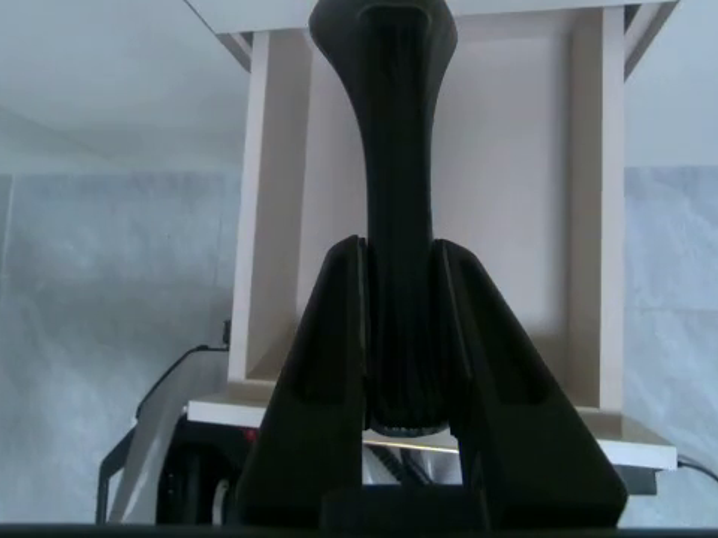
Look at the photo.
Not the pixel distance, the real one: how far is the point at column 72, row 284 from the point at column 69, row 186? 240 millimetres
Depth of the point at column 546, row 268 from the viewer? 579 millimetres
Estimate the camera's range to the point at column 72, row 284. 1194 millimetres
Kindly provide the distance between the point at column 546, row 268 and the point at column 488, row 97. 214 millimetres
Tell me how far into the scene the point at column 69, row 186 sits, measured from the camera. 1200 millimetres
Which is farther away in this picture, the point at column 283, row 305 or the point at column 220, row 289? The point at column 220, row 289
